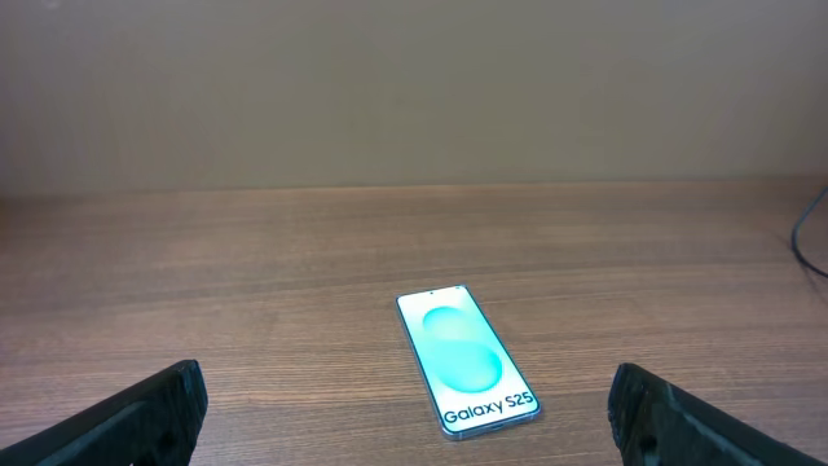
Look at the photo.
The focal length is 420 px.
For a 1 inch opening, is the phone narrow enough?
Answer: no
